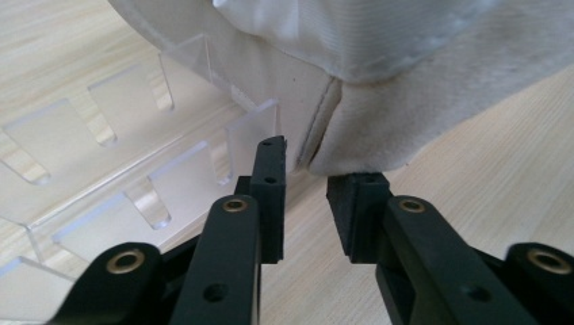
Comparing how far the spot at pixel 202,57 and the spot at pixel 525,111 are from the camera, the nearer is the spot at pixel 202,57.
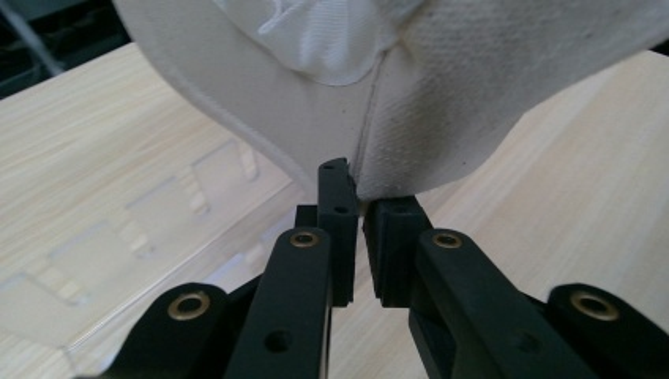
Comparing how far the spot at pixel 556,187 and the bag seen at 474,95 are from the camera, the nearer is the bag seen at 474,95.
